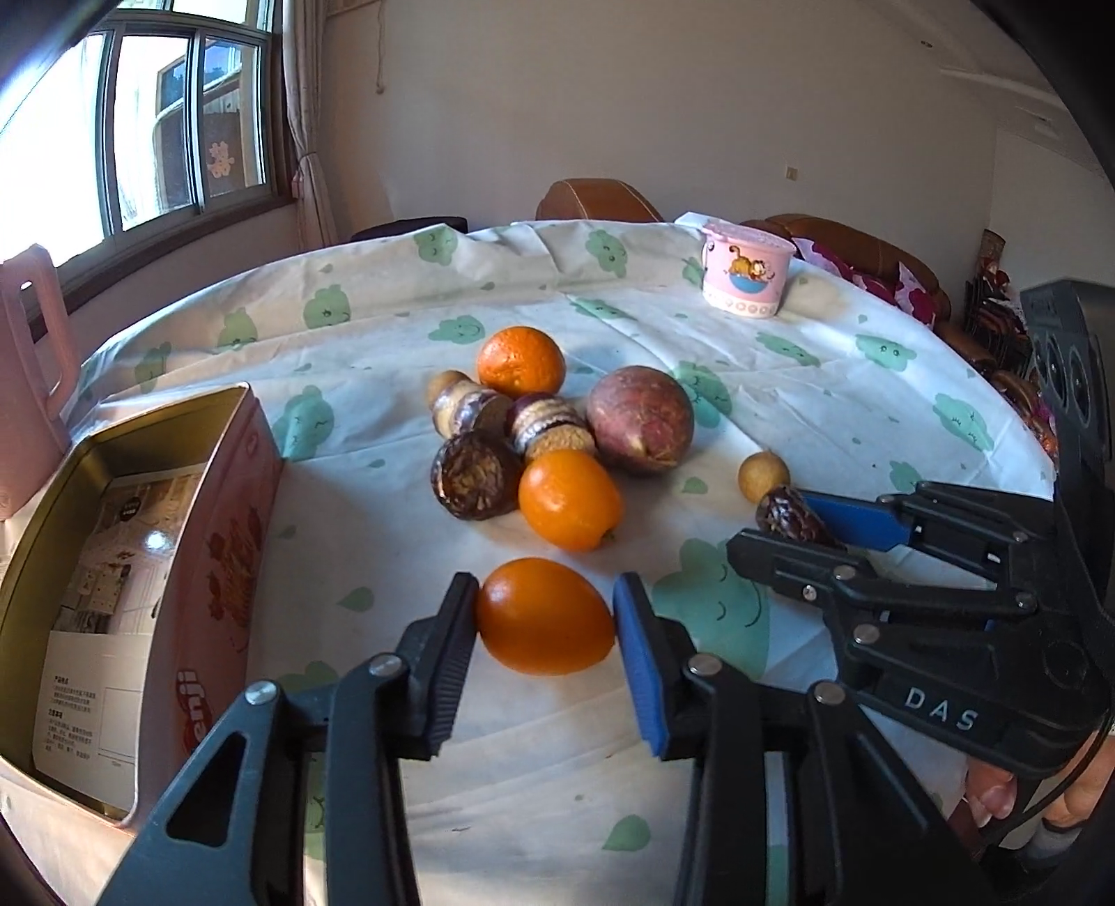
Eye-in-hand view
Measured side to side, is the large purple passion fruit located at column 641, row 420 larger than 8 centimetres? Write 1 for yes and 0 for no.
0
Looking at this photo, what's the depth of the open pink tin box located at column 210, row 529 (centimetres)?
11.4
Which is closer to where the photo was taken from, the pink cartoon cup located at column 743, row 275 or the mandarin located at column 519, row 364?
mandarin
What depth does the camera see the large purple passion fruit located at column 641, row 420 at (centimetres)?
16.5
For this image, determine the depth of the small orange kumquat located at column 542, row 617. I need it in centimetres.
10.3
